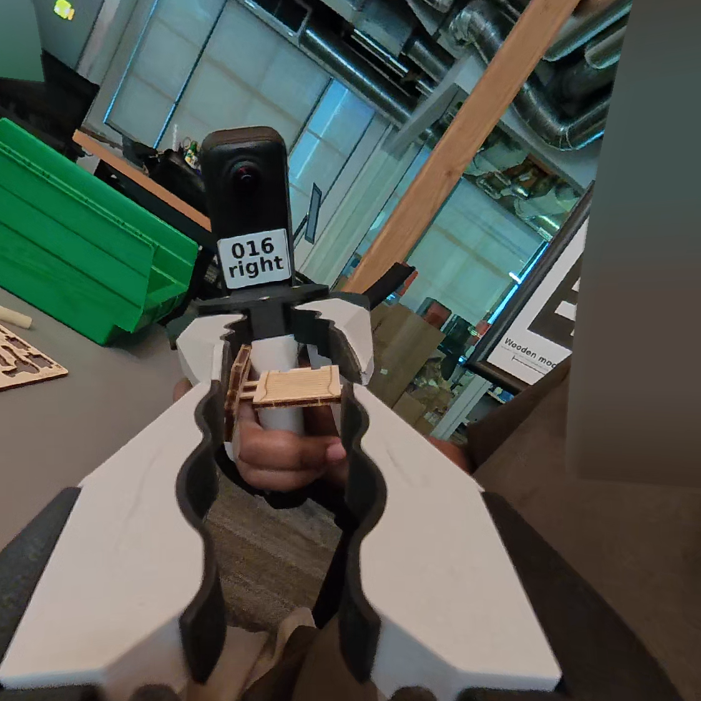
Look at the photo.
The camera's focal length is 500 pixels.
How far from the camera would you say the spot at pixel x=57, y=196 is? [mm]
395
What distance separates the spot at pixel x=532, y=700 from the camera? [mm]
58
Please compute the straight-line distance between the spot at pixel x=63, y=355 and the spot at pixel x=75, y=478. [mm]
155
Check whether the distance from the camera to the spot at pixel x=63, y=355 exceeds 600mm.
No.
Please tell me whether the spot at pixel x=446, y=172 or the spot at pixel x=397, y=29 is farther from the camera.
spot at pixel x=397, y=29
Find the distance between the spot at pixel x=187, y=404 and the camera. [mm]
114
Estimate how far from the lens the spot at pixel x=75, y=478 is. [mm]
250
